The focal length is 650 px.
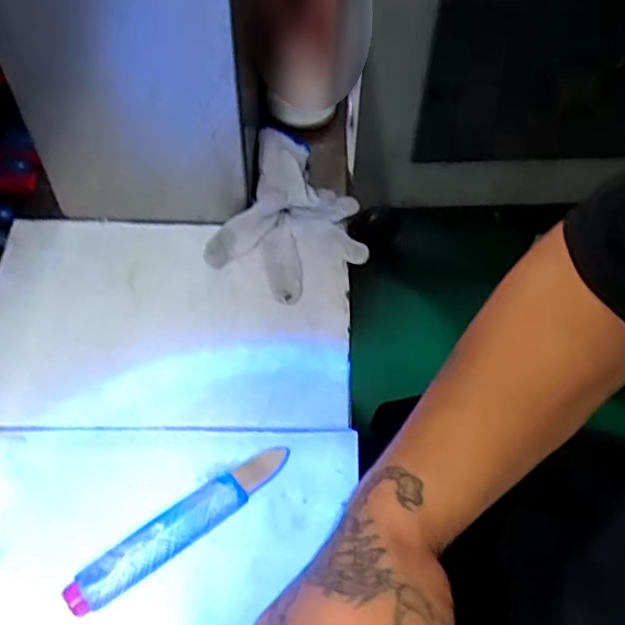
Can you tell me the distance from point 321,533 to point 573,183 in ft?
3.85

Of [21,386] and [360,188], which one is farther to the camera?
[360,188]

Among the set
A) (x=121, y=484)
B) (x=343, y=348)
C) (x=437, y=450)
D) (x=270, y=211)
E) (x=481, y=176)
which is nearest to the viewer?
(x=437, y=450)

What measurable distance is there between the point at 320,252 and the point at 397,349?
710 mm

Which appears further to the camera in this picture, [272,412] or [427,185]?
[427,185]

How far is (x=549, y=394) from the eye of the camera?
34.3 centimetres

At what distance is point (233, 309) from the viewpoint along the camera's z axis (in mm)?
537

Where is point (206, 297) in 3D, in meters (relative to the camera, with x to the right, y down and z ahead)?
(-0.088, -0.012, 0.544)

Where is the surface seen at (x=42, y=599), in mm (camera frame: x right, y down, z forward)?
(-176, 186, 425)

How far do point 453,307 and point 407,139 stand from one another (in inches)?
14.05

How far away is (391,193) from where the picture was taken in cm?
140.9

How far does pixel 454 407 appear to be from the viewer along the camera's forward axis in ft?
1.10

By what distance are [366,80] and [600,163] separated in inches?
20.90

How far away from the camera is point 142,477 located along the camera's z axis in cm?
45.8

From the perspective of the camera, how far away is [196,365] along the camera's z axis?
506mm

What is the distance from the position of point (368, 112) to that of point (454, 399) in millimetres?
977

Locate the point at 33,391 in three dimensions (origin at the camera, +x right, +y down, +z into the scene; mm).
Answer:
(-209, 59, 490)

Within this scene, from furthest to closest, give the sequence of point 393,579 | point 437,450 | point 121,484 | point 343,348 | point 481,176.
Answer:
1. point 481,176
2. point 343,348
3. point 121,484
4. point 437,450
5. point 393,579

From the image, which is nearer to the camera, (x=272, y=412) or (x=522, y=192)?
(x=272, y=412)

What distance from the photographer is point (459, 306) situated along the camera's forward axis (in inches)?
54.12

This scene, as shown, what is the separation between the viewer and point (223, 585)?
16.33 inches

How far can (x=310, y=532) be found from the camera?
1.418ft

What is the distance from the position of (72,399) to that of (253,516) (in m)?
0.16
